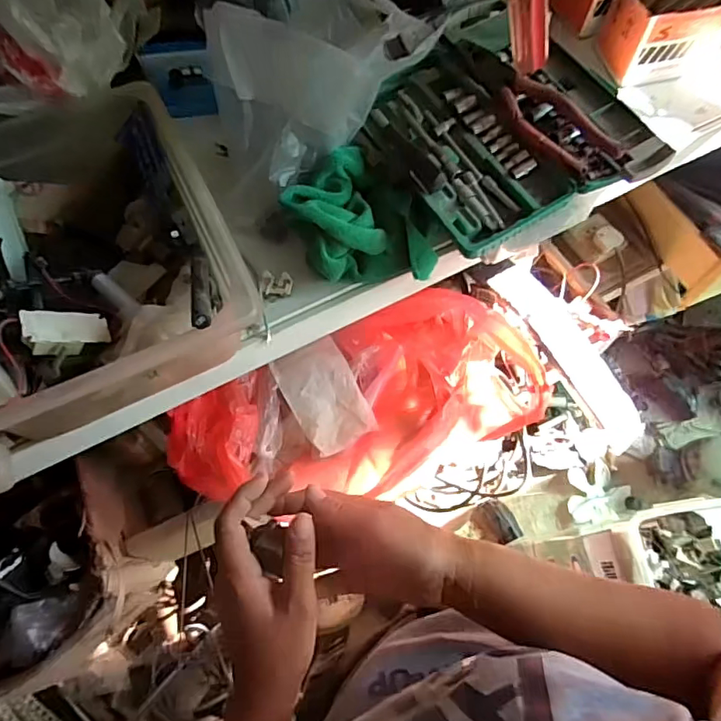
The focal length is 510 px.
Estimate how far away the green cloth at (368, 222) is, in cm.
50.8
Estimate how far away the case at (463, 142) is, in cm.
49.3
